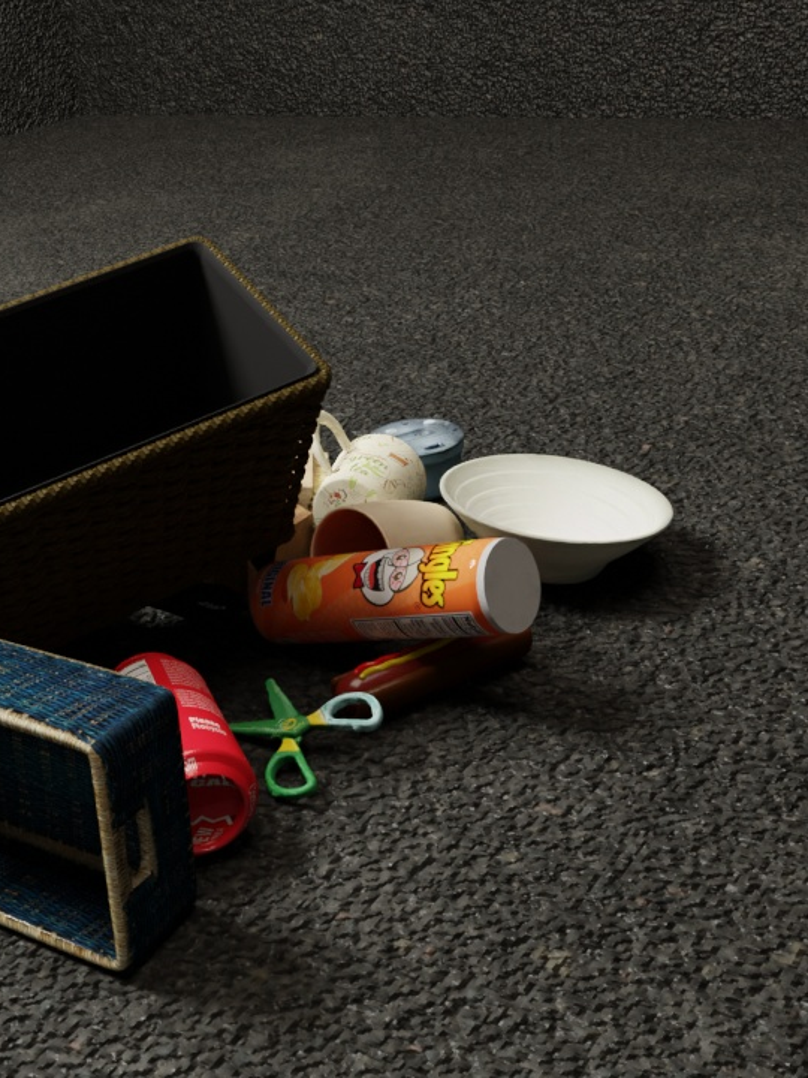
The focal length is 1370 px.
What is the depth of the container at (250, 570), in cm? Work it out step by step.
Edges: (220, 592), (311, 512)
Real size across the line of sight ≈ 9.8 cm
Apparent size = √((311 - 220)² + (592 - 512)²) = 121 px
Depth = focal length × real size / apparent size = 1370 × 9.8 / 121 = 111.0 cm
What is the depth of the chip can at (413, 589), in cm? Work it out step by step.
Edges: (249, 604), (541, 583)
Real size across the line of sight ≈ 20.1 cm
Apparent size = √((541 - 249)² + (604 - 583)²) = 293 px
Depth = focal length × real size / apparent size = 1370 × 20.1 / 293 = 94.0 cm
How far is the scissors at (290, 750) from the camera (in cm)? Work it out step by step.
Edges: (268, 793), (370, 693)
Real size across the line of sight ≈ 9.3 cm
Apparent size = √((370 - 268)² + (793 - 693)²) = 143 px
Depth = focal length × real size / apparent size = 1370 × 9.3 / 143 = 89.1 cm
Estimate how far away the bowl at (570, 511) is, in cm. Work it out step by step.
Edges: (440, 481), (672, 519)
Real size across the line of sight ≈ 18.3 cm
Apparent size = √((672 - 440)² + (519 - 481)²) = 235 px
Depth = focal length × real size / apparent size = 1370 × 18.3 / 235 = 106.7 cm
